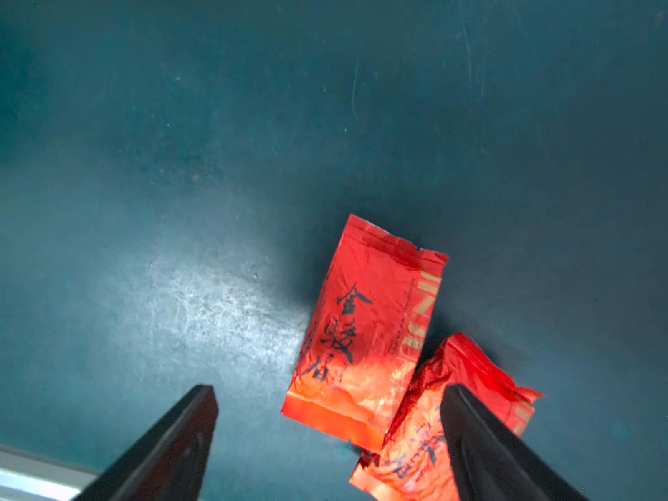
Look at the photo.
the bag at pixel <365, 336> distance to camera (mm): 135
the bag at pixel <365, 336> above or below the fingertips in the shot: above
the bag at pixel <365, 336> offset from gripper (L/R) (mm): 21 right
